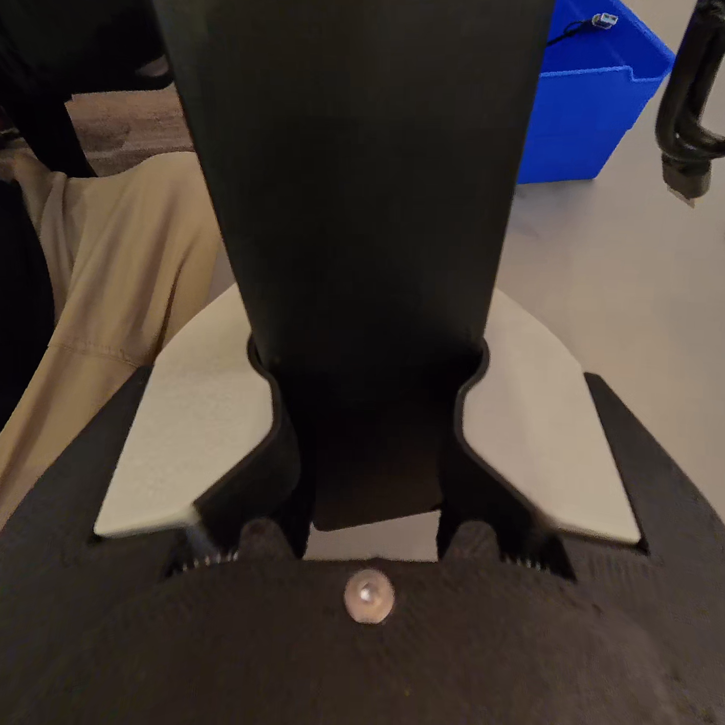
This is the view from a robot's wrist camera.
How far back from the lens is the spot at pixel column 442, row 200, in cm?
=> 6.5 cm
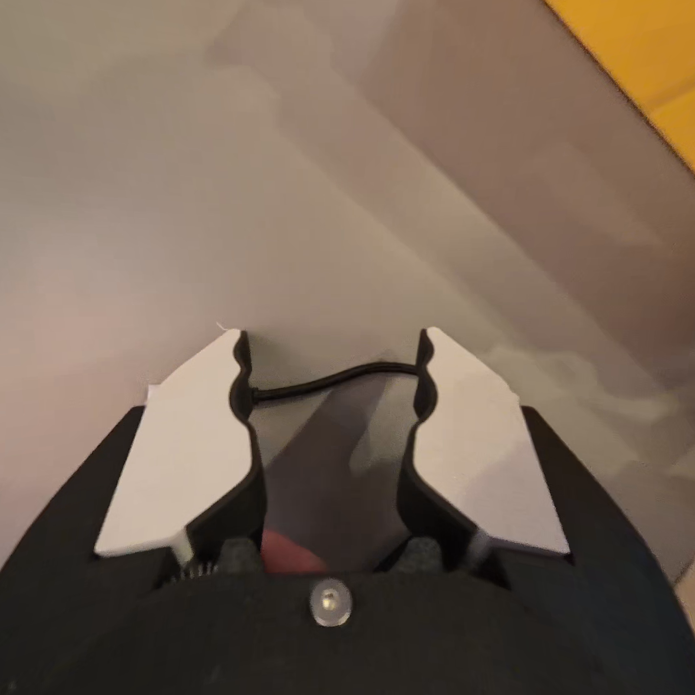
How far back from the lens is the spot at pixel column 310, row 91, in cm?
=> 14.7 cm
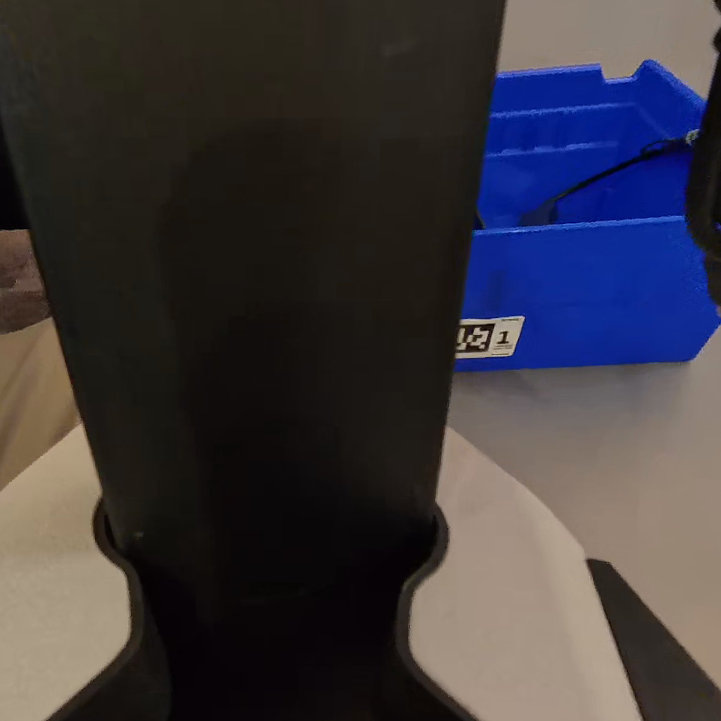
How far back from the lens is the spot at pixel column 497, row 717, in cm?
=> 6.3 cm
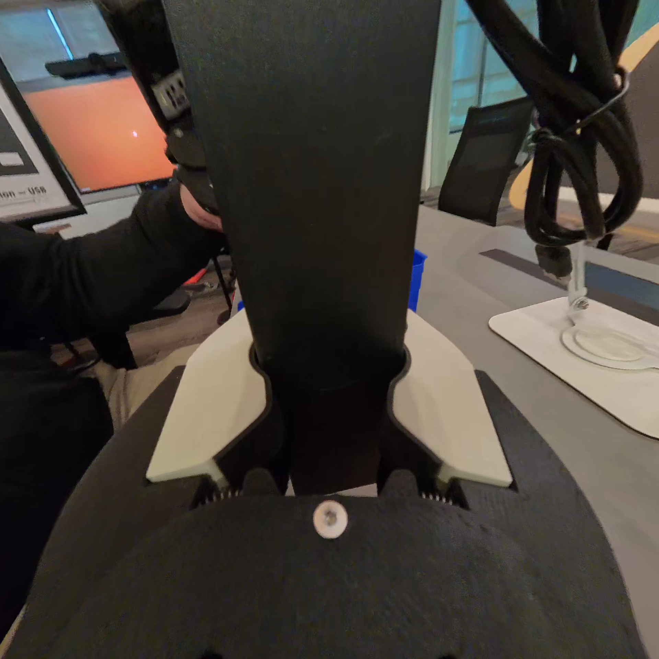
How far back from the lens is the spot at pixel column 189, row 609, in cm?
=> 3.9 cm
